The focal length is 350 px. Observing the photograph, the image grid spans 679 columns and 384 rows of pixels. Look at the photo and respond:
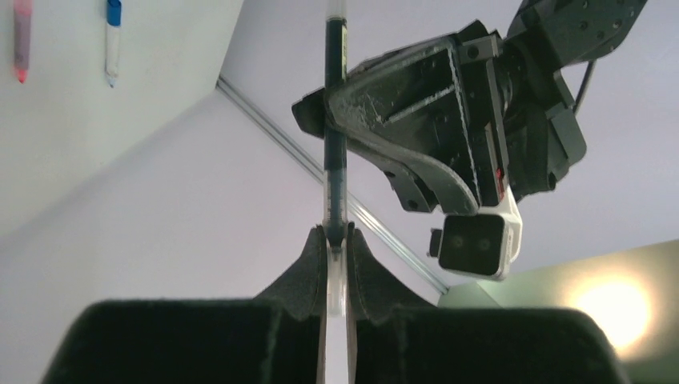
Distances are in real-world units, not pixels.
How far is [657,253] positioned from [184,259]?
143.8 centimetres

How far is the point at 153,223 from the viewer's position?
2.557 feet

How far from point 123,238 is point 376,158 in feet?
2.494

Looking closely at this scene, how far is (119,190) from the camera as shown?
0.765 meters

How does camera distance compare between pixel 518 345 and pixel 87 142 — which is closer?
pixel 518 345

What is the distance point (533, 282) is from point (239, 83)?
1219 mm

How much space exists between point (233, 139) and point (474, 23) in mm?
853

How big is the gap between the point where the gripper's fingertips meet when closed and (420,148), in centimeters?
6.0

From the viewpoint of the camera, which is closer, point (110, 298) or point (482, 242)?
point (482, 242)

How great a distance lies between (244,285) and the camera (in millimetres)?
836

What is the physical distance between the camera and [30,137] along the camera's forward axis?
0.492 metres

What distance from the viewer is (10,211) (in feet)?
1.981

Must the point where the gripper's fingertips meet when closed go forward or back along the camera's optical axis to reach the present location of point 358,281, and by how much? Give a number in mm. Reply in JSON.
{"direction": "back", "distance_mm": 63}

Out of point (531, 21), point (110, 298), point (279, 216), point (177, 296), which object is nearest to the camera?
point (531, 21)

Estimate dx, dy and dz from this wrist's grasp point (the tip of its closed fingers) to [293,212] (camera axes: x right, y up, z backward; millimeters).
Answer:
(-135, -39, -813)

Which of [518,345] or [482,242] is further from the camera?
[482,242]

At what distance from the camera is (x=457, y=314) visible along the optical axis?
33mm

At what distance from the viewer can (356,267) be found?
9.5 cm

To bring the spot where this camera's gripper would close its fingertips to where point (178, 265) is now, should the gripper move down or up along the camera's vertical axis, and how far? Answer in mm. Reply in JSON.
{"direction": "down", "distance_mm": 149}

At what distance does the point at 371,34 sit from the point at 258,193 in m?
0.489

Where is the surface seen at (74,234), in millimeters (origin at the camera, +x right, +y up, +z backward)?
(-548, -87, -700)

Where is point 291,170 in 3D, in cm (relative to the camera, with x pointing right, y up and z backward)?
(-14.7, 6.2, -100.4)

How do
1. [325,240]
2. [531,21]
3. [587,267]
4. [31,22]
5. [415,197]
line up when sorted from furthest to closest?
[587,267] → [31,22] → [531,21] → [415,197] → [325,240]

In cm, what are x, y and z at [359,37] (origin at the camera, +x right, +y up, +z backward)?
(3.6, 32.0, -71.1)

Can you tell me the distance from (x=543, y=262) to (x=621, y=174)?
1.131 ft

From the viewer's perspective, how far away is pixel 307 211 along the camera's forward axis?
98.7 cm

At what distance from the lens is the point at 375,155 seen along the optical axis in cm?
17.0
